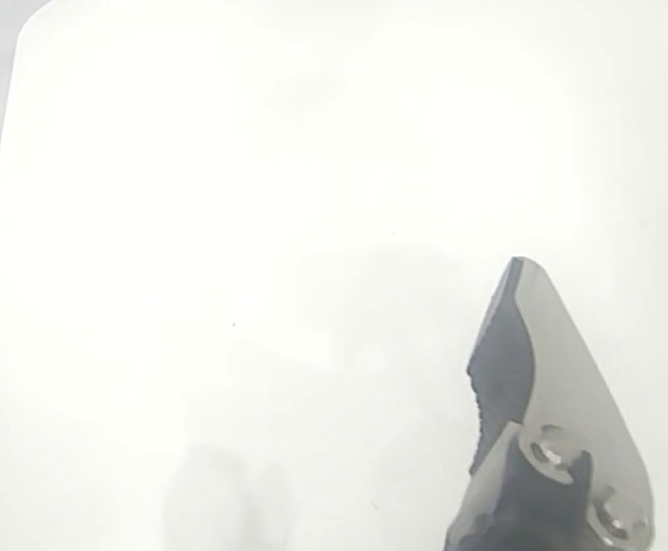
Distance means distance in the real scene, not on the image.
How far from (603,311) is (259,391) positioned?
0.473ft

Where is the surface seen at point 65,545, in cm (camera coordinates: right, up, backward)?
(-10.2, -10.6, -22.8)

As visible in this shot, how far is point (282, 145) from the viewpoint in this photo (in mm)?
335

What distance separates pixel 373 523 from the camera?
236 millimetres

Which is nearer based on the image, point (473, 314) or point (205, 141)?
point (473, 314)

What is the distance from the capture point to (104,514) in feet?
0.77

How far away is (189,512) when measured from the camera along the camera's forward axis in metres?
0.24

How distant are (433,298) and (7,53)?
1.53 meters

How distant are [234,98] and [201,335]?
151 mm

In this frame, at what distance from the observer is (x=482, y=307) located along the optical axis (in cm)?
28.2

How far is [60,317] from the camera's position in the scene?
0.923 feet

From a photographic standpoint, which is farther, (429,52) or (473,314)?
(429,52)

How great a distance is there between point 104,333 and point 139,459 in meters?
0.06

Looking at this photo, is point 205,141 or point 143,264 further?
point 205,141

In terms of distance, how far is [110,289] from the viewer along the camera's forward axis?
28.9cm

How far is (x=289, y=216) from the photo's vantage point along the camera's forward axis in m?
0.31

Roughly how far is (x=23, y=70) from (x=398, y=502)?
0.34 m

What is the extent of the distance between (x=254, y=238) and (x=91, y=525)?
14.7 cm

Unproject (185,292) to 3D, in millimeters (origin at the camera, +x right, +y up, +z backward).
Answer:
(-69, -9, -288)

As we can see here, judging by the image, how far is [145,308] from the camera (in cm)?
28.4

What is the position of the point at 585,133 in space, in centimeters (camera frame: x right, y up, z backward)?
(12.2, 7.0, -33.1)
